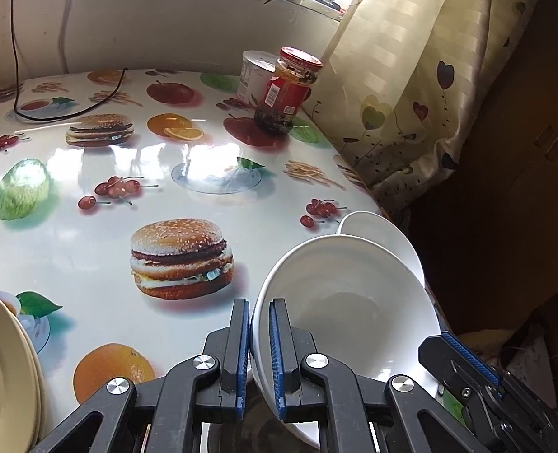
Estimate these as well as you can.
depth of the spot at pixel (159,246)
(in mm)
I'd say 234 mm.

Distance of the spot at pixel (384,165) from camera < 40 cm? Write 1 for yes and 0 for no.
0

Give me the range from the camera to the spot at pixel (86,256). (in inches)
Roughly 7.7 in.

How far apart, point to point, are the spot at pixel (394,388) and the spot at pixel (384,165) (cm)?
Estimated: 61.3 cm.

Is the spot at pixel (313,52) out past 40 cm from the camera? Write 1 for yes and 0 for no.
1

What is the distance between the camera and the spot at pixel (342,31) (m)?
It's 0.465 m away.

